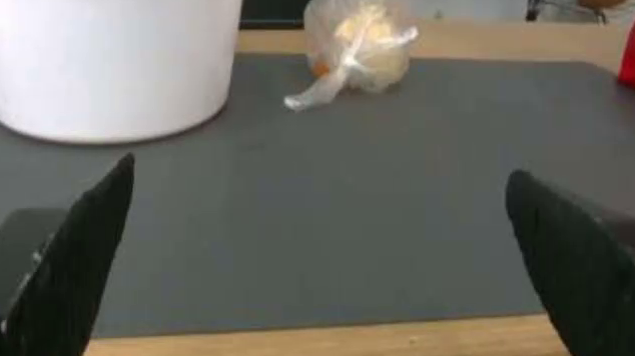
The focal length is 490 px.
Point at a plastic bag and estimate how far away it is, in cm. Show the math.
Pixel: (360, 32)
Opposite edges: (307, 43), (407, 66)
Apparent size = √((407 − 307)² + (66 − 43)²) = 103 px
Actual size ≈ 9.5 cm
Depth = focal length × actual size ÷ apparent size = 490 × 9.5 ÷ 103 = 45.2 cm
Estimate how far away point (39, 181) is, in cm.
28.6
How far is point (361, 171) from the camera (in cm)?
32.6
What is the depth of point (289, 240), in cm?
25.9
